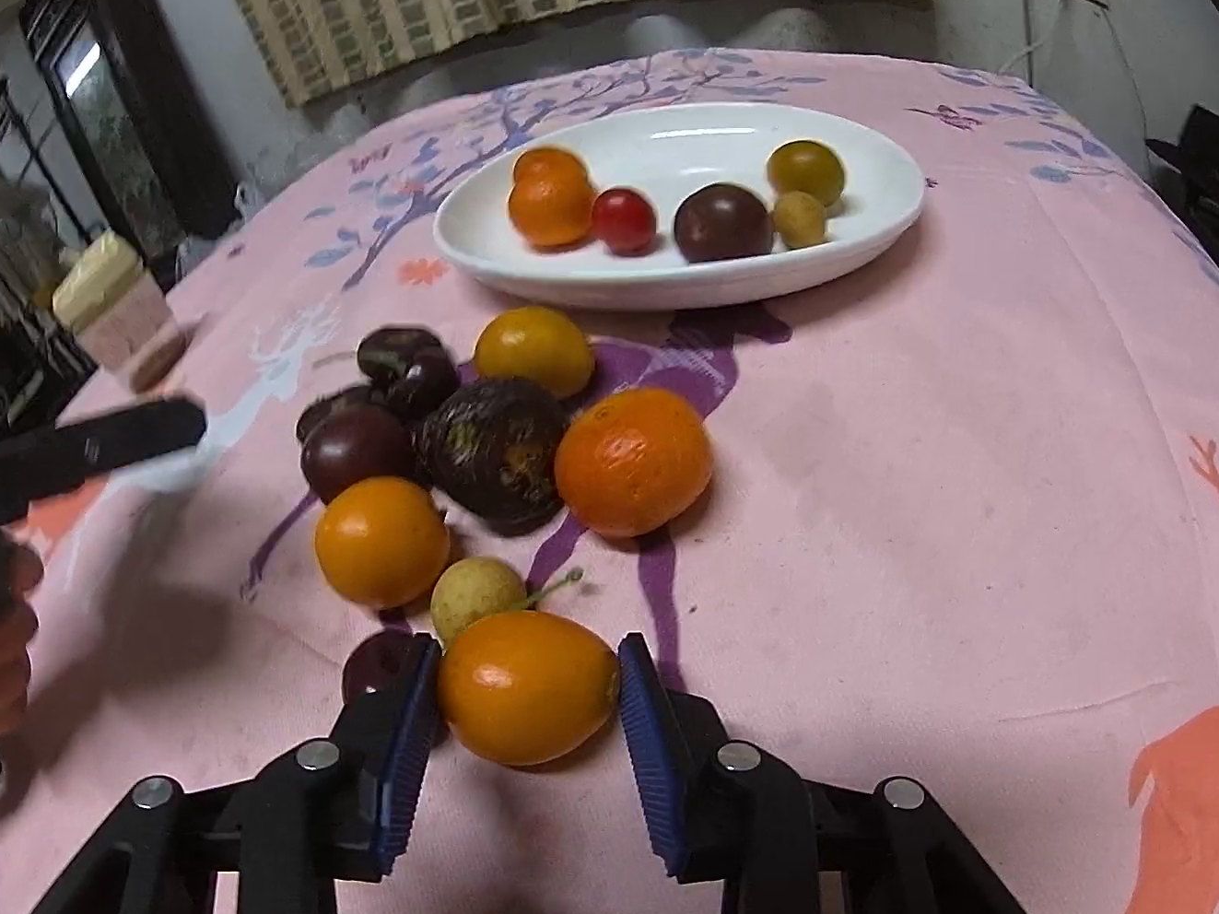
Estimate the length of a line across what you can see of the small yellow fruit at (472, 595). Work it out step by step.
Actual size: about 2.5 cm
Edge pixels: (429, 616), (518, 573)
Apparent size = sqrt((518 - 429)^2 + (616 - 573)^2) = 99 px
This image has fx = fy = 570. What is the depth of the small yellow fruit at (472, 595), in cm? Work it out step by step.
Depth = focal length * actual size / apparent size = 570 * 2.5 / 99 = 14.4 cm
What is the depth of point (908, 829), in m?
0.056
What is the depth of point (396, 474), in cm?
17.6
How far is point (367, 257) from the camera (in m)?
0.352
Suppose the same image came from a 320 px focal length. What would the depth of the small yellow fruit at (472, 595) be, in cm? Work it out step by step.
Depth = focal length * actual size / apparent size = 320 * 2.5 / 99 = 8.1 cm
